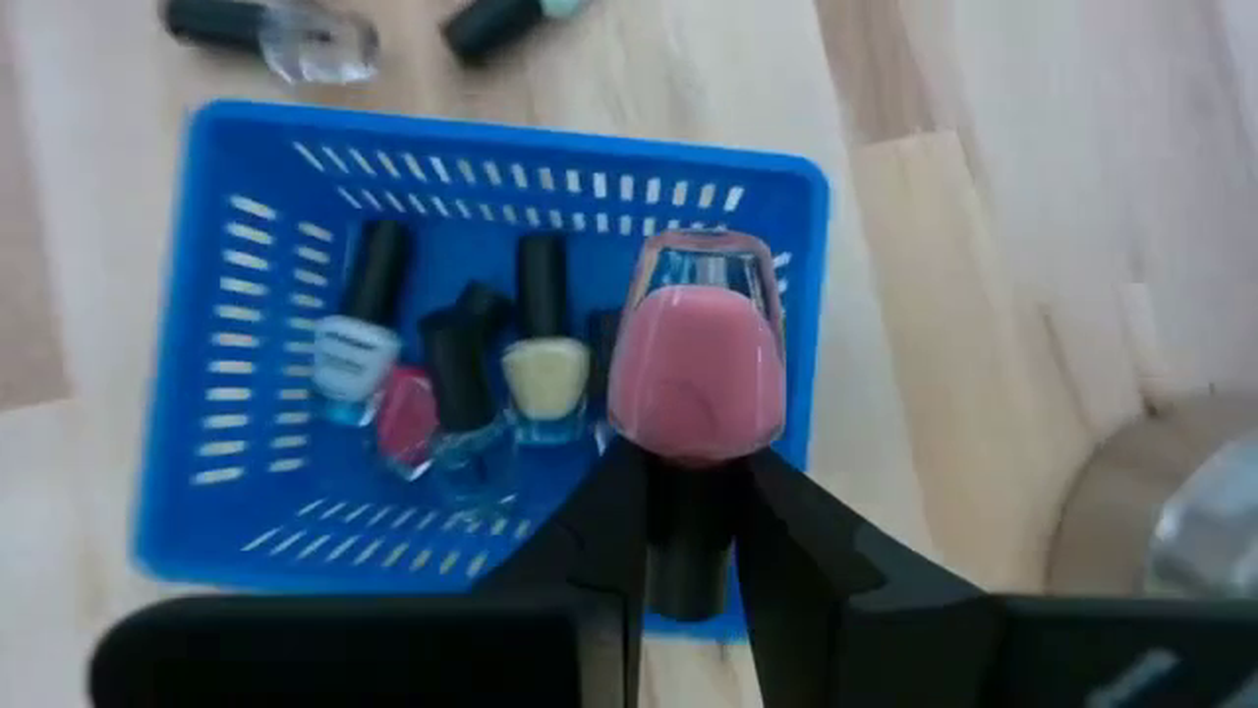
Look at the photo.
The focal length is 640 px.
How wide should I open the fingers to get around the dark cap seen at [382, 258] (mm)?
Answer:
15 mm
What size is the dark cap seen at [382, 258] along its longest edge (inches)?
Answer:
It's 1.2 in long.
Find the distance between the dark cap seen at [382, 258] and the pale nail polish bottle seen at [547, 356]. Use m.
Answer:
roughly 0.059 m
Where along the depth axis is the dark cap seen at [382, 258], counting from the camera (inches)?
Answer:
Roughly 7.6 in.
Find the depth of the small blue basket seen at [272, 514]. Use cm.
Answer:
It's 17.3 cm away.
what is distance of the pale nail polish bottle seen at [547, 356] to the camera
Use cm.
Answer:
The camera is 18.7 cm from the pale nail polish bottle seen at [547, 356].
